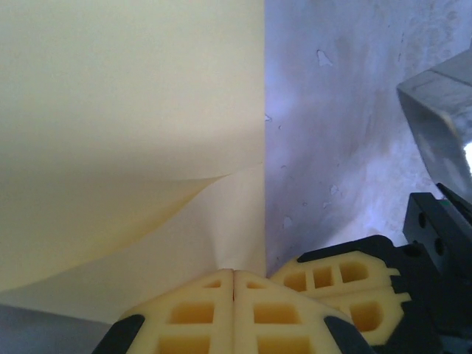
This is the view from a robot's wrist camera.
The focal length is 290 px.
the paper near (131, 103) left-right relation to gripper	left
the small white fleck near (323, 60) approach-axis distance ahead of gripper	8 cm
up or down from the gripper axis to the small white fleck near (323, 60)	up
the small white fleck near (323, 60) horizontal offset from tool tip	right: 4 cm
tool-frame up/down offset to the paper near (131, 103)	up: 6 cm
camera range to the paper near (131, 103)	7 cm
